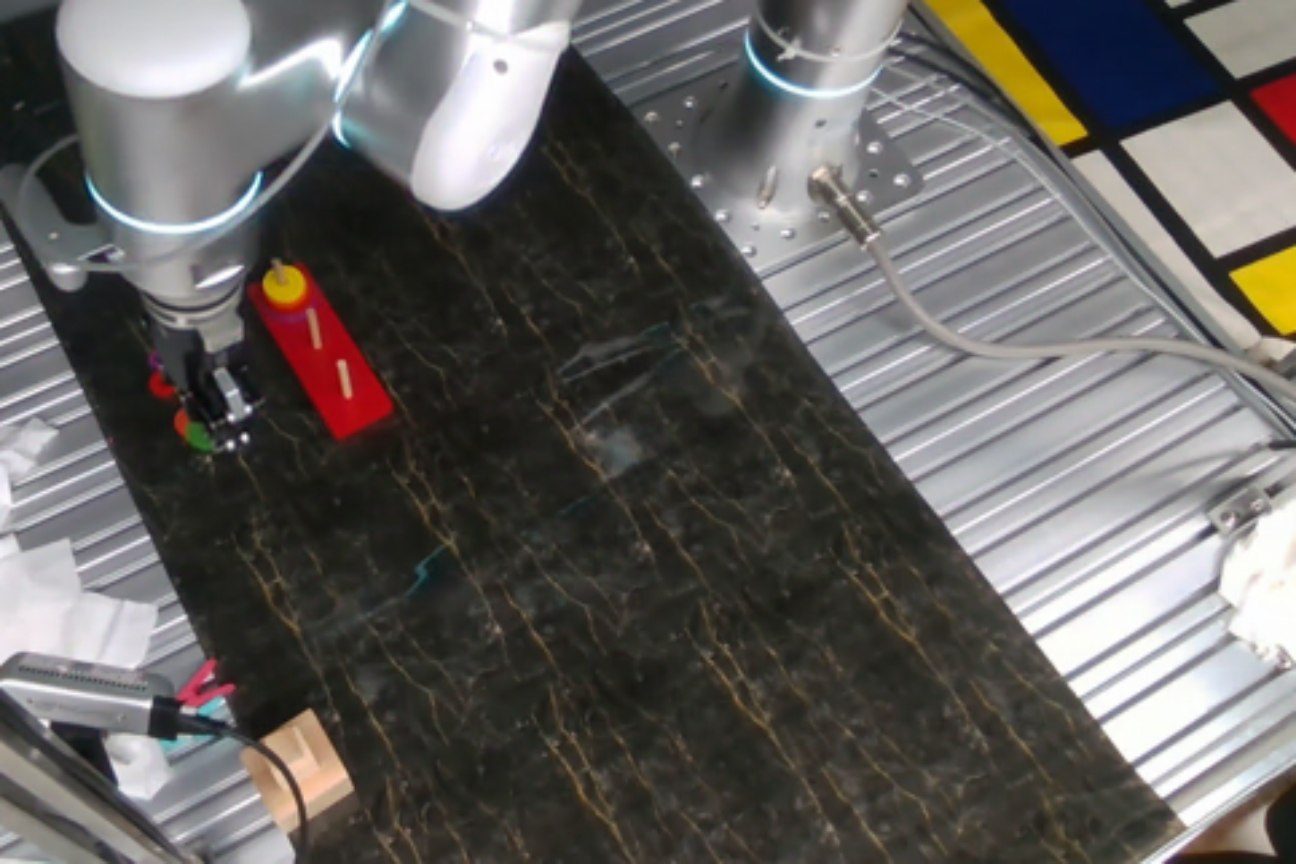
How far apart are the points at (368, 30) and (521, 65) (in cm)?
8.7
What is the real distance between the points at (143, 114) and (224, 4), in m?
0.070
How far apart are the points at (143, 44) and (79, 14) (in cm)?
3.3
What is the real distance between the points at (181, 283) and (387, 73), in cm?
19.0
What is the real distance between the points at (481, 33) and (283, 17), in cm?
10.4
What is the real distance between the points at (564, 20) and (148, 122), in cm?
22.5
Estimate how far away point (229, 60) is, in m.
0.624
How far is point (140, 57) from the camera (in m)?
0.593
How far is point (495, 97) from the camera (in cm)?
65.8
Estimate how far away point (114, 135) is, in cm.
64.2
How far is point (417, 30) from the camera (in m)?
0.658
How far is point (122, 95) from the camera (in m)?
0.614
